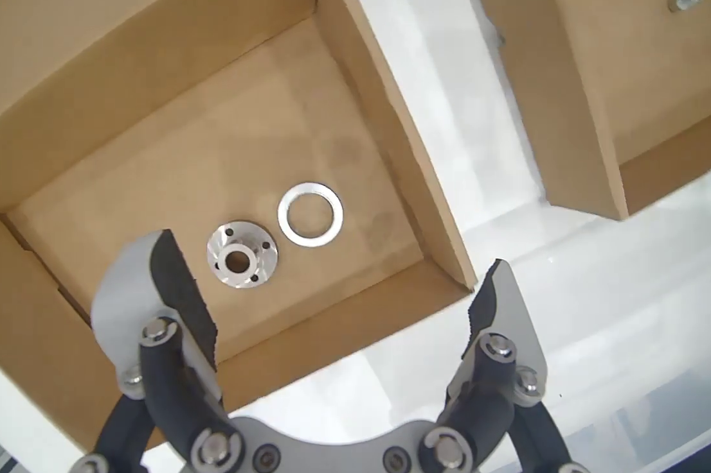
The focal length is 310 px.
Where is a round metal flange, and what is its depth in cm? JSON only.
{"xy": [242, 255], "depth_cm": 23.8}
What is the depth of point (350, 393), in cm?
30.2
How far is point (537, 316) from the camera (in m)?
0.288
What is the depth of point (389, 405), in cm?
30.8
